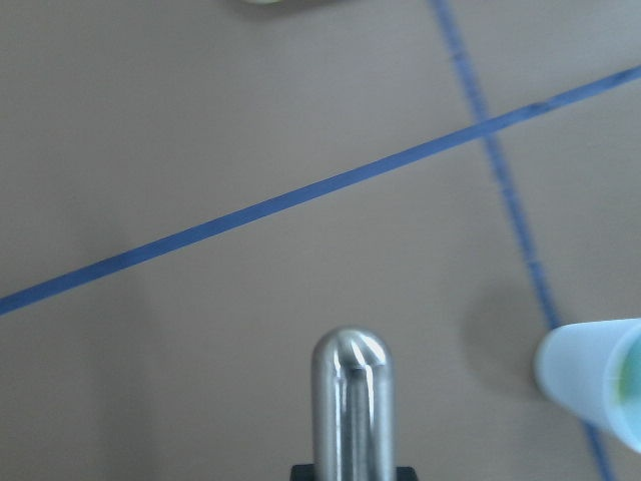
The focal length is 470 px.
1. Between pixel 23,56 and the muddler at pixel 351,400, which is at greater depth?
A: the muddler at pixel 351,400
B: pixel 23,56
B
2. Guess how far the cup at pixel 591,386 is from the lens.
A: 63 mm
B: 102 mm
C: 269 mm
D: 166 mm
C
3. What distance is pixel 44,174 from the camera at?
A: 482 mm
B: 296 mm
B
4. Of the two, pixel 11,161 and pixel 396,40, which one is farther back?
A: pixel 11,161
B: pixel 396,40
B
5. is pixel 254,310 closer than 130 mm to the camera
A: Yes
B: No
B
